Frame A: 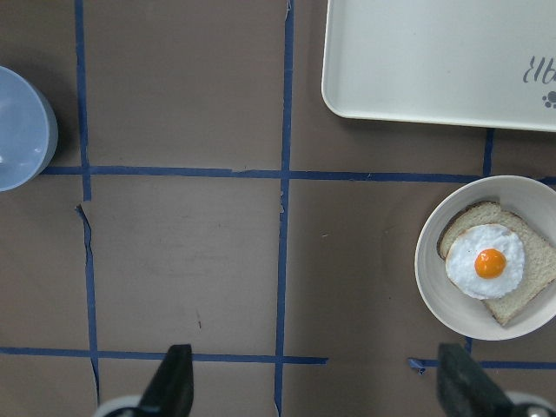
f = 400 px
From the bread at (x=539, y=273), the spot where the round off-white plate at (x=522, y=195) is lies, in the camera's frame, 24 mm left, 92 mm up and 5 mm back.
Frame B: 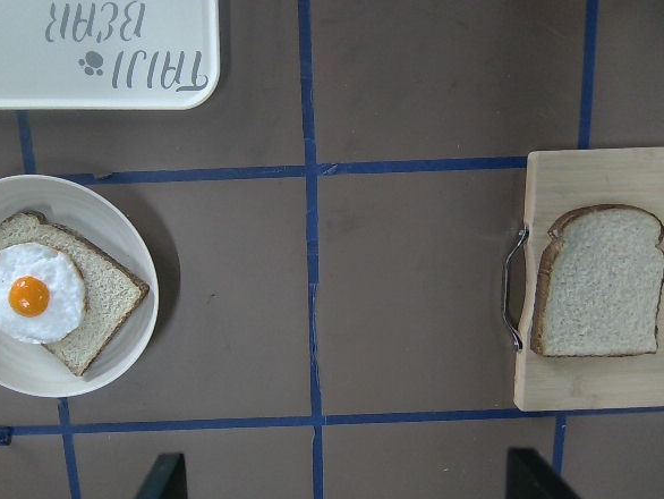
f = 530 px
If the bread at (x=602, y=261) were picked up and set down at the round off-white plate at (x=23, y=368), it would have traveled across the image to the left.
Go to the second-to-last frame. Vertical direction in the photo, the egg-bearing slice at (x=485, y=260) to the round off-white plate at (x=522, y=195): up.
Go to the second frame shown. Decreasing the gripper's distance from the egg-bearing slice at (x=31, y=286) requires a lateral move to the left.
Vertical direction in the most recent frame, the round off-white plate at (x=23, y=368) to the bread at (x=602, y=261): up.
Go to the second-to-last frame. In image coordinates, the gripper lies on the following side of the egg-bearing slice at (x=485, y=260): left.
